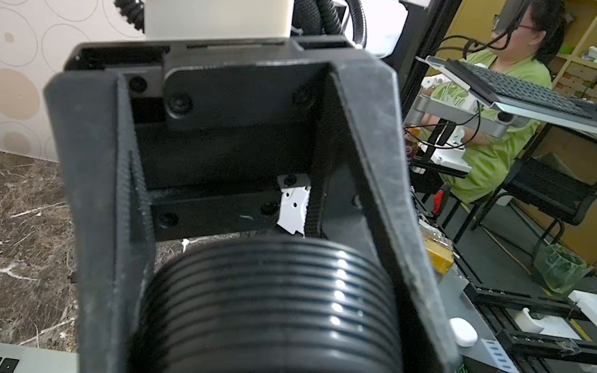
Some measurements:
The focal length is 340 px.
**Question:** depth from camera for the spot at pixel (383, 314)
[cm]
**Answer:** 7.0 cm

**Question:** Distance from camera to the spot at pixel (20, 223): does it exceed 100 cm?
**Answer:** no

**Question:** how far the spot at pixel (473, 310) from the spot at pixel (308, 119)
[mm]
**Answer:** 770 mm

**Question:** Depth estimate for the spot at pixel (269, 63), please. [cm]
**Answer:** 10.2 cm

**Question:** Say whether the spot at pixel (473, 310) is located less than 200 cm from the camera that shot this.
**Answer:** yes

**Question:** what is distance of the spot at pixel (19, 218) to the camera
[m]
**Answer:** 0.518 m

